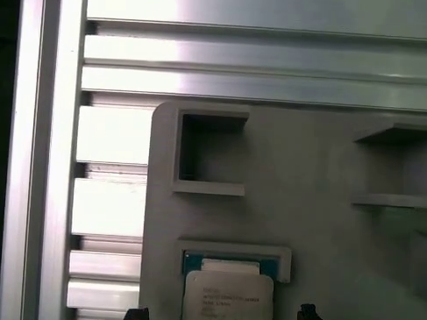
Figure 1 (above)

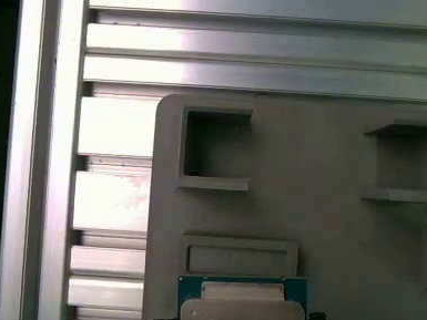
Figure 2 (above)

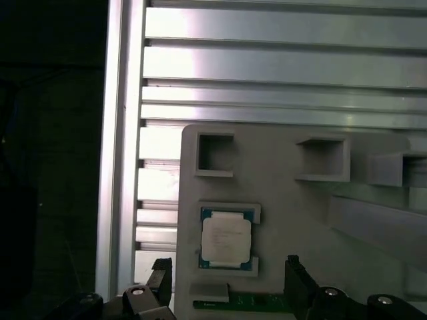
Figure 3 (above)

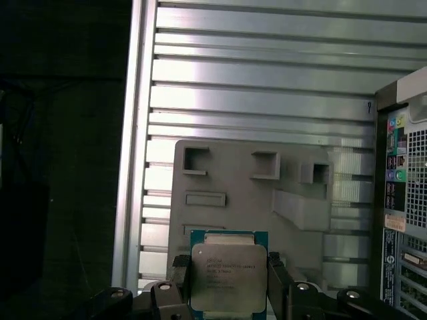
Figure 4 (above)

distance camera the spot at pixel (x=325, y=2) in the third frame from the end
0.238 m.
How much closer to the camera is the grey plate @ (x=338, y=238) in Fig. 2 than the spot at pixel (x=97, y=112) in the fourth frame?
1.003 m.
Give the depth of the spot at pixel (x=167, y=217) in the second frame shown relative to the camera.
0.226 m.
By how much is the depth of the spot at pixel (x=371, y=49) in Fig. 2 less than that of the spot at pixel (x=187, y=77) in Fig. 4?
0.149 m.
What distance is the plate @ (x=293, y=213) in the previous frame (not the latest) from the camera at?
0.248 m.
